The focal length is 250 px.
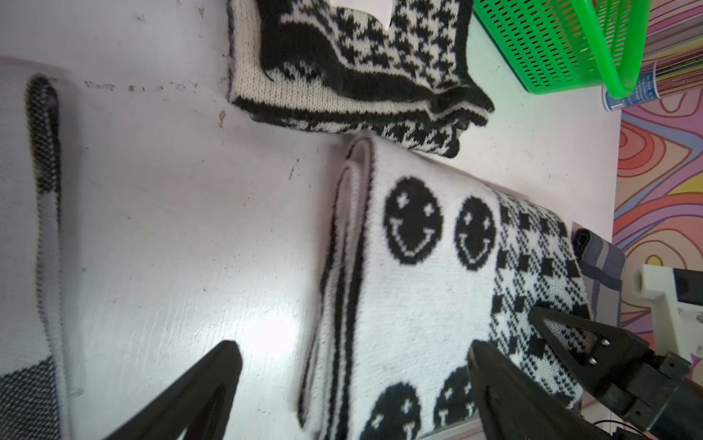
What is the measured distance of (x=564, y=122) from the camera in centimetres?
42.3

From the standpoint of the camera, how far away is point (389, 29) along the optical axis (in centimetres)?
17.7

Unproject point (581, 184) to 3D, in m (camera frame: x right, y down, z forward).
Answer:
(0.433, -0.057, 0.461)

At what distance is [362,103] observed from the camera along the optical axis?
0.521ft

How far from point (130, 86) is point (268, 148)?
0.08 m

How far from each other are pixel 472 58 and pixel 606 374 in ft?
1.11

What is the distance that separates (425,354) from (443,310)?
0.04 m

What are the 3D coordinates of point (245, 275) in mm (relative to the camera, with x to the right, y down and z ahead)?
(-75, 39, 174)

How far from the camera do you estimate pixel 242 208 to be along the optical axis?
0.565 ft

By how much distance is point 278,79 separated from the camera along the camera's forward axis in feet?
0.46

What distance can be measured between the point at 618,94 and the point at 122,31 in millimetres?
458

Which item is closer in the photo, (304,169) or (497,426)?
(497,426)

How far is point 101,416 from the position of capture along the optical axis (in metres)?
0.14

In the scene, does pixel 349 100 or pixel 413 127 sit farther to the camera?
pixel 413 127

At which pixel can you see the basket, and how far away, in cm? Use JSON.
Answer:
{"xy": [551, 41], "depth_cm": 27.2}

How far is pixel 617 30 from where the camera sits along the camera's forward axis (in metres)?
0.33

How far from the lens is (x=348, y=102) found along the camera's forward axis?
0.513 ft

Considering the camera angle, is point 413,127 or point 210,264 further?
point 413,127
